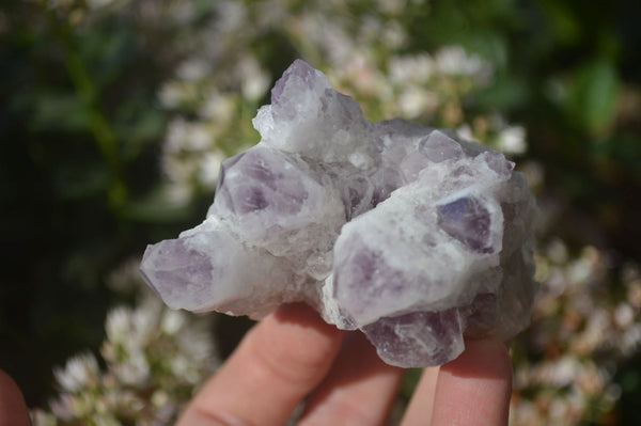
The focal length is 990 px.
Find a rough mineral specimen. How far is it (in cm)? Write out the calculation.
Pixel: (359, 227)
Endpoints: (147, 247), (529, 253)
Apparent size = sqrt((529 - 147)**2 + (253 - 247)**2) = 382 px
Physical size ~ 8.4 cm
Depth = focal length * physical size / apparent size = 990 * 8.4 / 382 = 21.8 cm
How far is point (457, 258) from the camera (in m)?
0.210
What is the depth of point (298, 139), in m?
0.220
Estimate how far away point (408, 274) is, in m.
0.207
